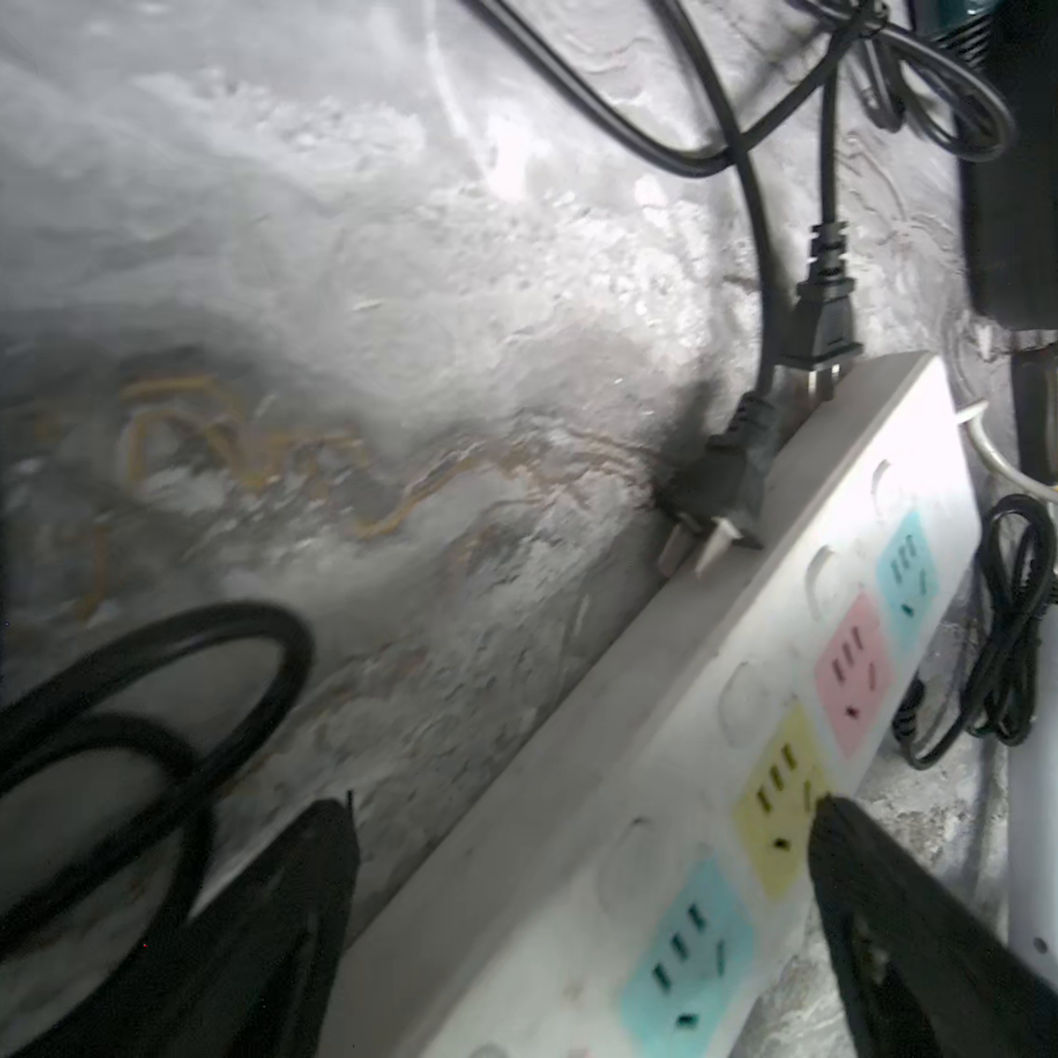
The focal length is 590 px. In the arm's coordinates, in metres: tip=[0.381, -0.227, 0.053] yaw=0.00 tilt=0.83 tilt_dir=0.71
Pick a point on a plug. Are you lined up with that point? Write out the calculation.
Plug: pixel (713, 497)
Where the gripper would land if lowered straight down: (466, 760)
Offset right in the image ~ 0.055 m
Offset up in the image ~ 0.053 m
Image right, in the arm's axes = (cos(yaw), sin(yaw)) = (cos(0.00), sin(0.00)) = (1.000, 0.000)
Image up, in the arm's axes = (-sin(yaw), cos(yaw)) = (0.000, 1.000)
Move = offset right * image right + offset up * image up = 0.055 * (1.000, 0.000) + 0.053 * (0.000, 1.000) = (0.055, 0.053) m
Target = tip + move = (0.381, -0.227) + (0.055, 0.053) = (0.436, -0.174) m
Distance to move = sqrt(0.055**2 + 0.053**2) = 0.076 m
Lined up (within 0.02 m)? 0.076 >= 0.02, so no
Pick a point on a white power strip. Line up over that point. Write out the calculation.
White power strip: pixel (595, 927)
Where the gripper would land if lowered straight down: (466, 760)
Offset right in the image ~ 0.009 m
Offset up in the image ~ -0.021 m
Image right, in the arm's axes = (cos(yaw), sin(yaw)) = (cos(0.00), sin(0.00)) = (1.000, 0.000)
Image up, in the arm's axes = (-sin(yaw), cos(yaw)) = (0.000, 1.000)
Move = offset right * image right + offset up * image up = 0.009 * (1.000, 0.000) + (-0.021) * (0.000, 1.000) = (0.009, -0.021) m
Target = tip + move = (0.381, -0.227) + (0.009, -0.021) = (0.390, -0.248) m
Distance to move = sqrt(0.009**2 + (-0.021)**2) = 0.023 m
Lined up before moving (within 0.02 m)? 0.023 >= 0.02, so no
